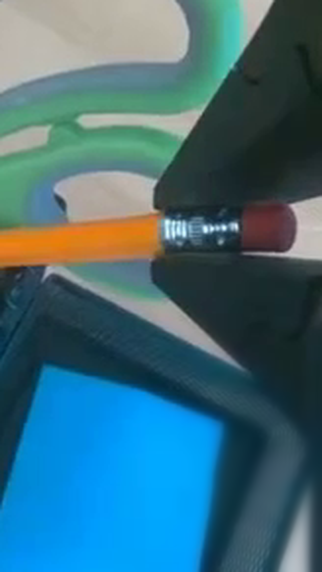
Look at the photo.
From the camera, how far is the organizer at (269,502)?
22.0 cm
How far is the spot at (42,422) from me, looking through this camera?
22.9 cm
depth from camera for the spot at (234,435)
24.3 cm
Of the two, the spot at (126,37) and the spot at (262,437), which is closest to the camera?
The spot at (262,437)
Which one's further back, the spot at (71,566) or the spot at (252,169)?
The spot at (71,566)
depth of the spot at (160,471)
23.3 cm
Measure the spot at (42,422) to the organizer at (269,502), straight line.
8.4 cm
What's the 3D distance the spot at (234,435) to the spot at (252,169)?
17.7 cm
